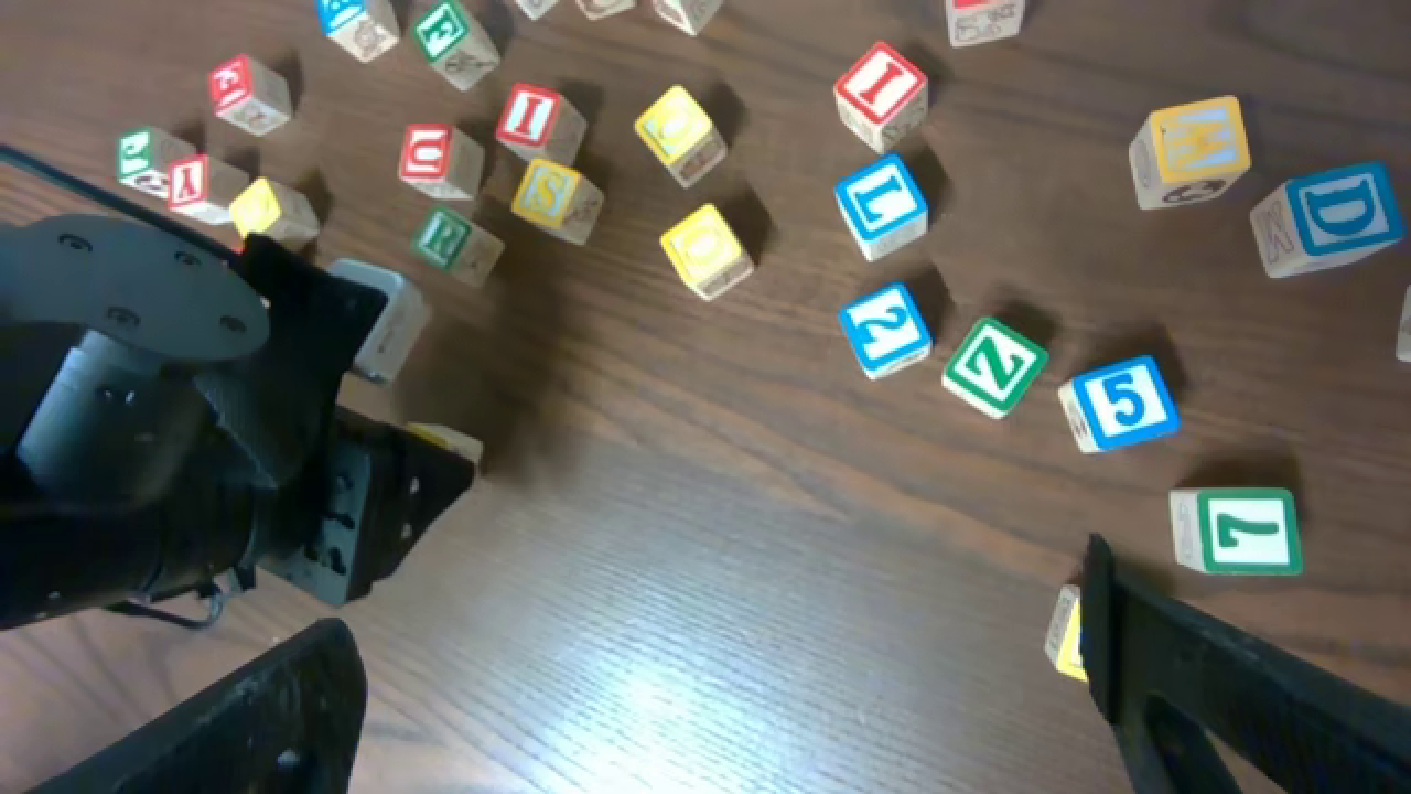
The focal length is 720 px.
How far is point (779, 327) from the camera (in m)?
0.343
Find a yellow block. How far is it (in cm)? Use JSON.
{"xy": [673, 124], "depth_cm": 33.7}
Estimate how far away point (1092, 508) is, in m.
0.295
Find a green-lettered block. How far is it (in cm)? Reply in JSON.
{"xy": [997, 362], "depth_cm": 28.4}
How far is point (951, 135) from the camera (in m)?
0.328
